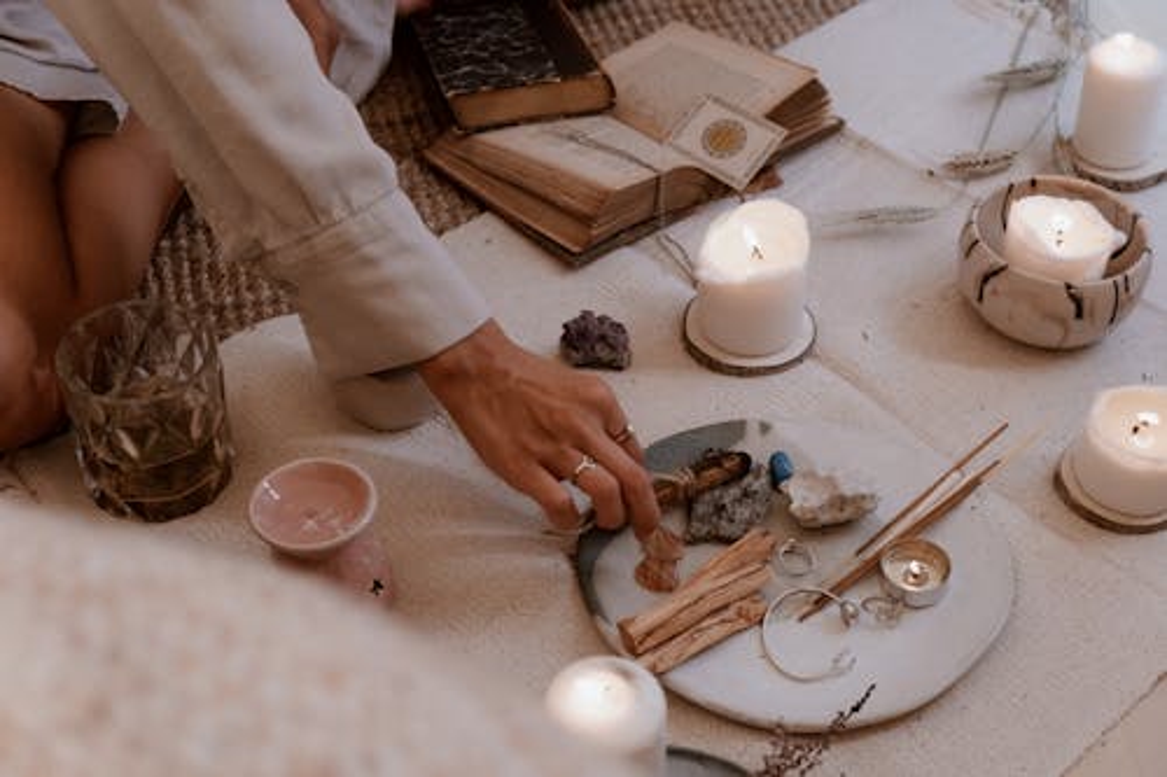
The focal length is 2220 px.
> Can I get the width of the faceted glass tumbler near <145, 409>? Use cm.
8.4 centimeters
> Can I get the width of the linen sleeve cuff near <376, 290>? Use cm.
11.9 centimeters
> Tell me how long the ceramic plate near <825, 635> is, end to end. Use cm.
22.6 centimeters
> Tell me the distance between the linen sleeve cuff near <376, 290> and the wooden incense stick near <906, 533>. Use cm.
31.0 centimeters
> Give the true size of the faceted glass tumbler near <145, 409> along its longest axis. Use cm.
11.9 centimeters
